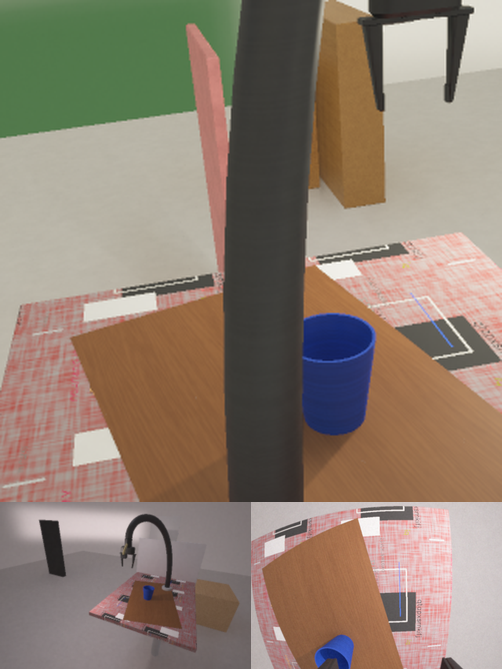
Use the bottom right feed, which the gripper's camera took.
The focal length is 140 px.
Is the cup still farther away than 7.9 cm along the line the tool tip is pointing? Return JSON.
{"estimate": true}
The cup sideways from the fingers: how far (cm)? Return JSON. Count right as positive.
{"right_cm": -10}
